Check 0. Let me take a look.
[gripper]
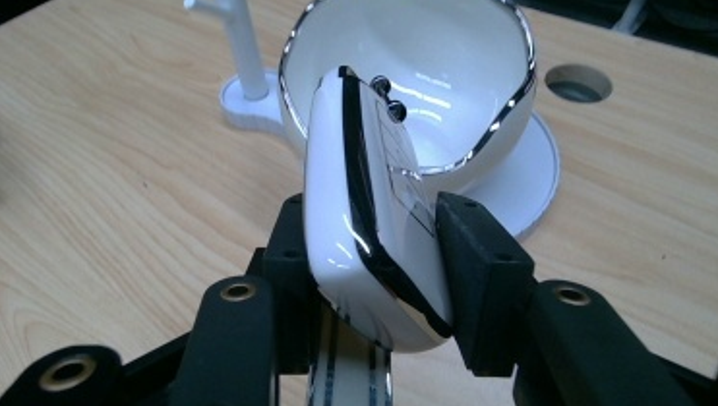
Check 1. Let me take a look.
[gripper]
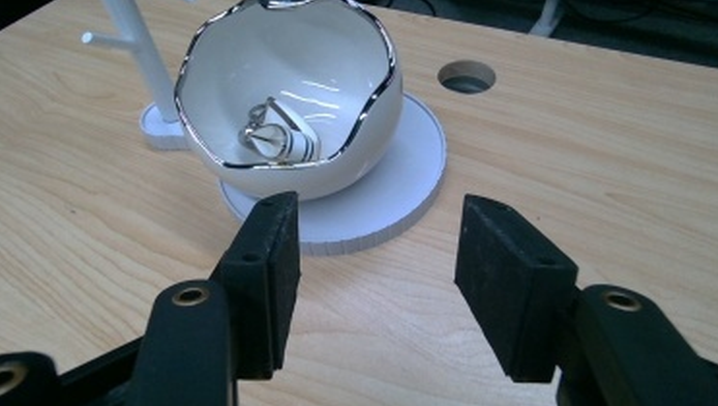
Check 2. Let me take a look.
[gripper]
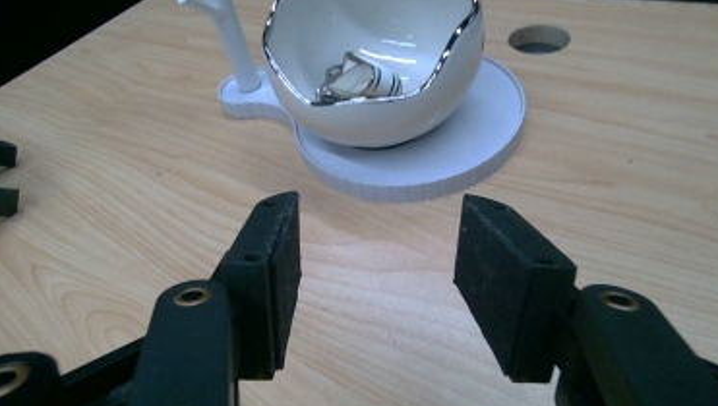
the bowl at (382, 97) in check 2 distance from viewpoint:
22.9 cm.
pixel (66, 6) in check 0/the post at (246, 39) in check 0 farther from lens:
Pixel (66, 6) in check 0.
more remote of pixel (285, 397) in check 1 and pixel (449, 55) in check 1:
Pixel (449, 55) in check 1.
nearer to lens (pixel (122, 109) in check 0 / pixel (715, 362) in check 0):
Pixel (715, 362) in check 0.
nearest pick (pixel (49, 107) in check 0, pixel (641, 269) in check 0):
Pixel (641, 269) in check 0.
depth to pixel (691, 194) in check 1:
28.3 cm.
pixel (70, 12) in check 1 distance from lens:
52.2 cm.
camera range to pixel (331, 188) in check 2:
29.2 cm.
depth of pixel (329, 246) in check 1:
26.5 cm.
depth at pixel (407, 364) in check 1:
22.5 cm.
